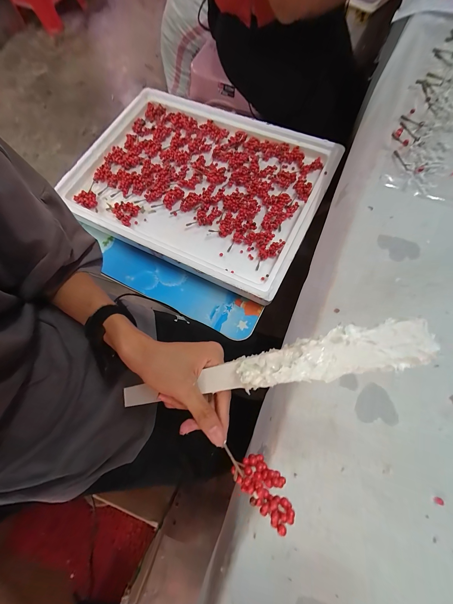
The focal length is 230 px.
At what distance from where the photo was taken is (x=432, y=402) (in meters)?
0.264

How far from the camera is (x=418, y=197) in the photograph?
0.335 m

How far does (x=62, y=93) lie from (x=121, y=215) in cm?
160.7

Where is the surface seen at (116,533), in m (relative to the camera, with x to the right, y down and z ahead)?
(-0.307, 0.648, 0.651)

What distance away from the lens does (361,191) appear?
1.137 feet

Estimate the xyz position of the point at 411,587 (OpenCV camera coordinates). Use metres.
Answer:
(0.177, 0.272, 0.222)

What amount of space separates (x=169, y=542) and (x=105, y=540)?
10.58 inches

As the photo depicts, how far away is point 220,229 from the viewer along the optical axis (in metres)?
0.536

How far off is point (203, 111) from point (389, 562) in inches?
36.41

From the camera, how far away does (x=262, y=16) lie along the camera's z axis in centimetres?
55.6

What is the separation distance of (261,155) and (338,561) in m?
0.747

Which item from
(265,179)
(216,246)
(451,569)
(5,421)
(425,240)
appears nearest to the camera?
(451,569)

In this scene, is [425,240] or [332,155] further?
[332,155]

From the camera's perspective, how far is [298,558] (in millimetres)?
230

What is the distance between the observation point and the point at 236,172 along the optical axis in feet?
1.921

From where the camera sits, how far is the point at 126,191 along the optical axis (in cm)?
59.7

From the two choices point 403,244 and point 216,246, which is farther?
point 216,246

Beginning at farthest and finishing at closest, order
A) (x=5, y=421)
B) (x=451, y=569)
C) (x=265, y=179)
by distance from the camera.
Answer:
(x=265, y=179) > (x=5, y=421) > (x=451, y=569)

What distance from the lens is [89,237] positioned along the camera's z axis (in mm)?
377

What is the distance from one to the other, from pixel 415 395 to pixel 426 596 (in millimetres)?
180

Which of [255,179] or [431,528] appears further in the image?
[255,179]

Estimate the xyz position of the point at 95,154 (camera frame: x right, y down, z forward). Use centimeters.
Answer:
(-35.0, -39.5, 62.3)

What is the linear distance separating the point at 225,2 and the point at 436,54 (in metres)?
0.525
